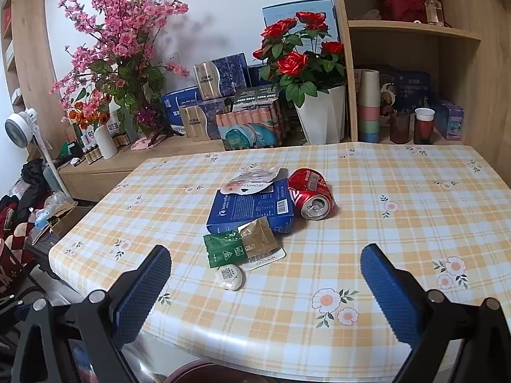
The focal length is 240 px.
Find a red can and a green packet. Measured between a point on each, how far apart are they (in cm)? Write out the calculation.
Red can: pixel (311, 196), depth ≈ 39.0 cm
Green packet: pixel (224, 248), depth ≈ 35.3 cm
Difference across the image ≈ 16.1 cm
Depth difference = 39.0 − 35.3 = 3.7 cm
Total distance = √(difference across the image² + depth difference²) = √(16.1² + 3.7²) = 16.5 cm
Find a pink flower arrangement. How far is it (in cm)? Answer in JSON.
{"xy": [115, 68], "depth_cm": 92.8}
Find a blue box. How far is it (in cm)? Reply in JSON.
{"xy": [230, 211], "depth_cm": 41.9}
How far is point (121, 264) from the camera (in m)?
0.393
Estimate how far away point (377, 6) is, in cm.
59.7
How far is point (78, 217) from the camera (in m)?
0.912
